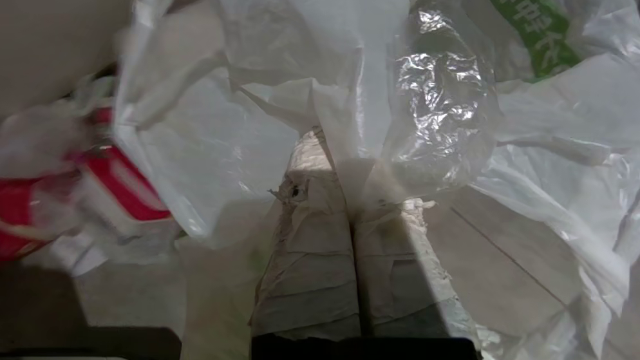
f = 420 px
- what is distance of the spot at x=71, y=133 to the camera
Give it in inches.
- 29.0 in
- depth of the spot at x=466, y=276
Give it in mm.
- 734 mm
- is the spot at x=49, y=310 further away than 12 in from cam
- yes
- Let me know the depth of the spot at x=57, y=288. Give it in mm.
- 717 mm
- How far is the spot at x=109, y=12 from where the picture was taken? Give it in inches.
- 30.2 in
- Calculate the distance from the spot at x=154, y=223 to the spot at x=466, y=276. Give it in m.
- 0.548 m
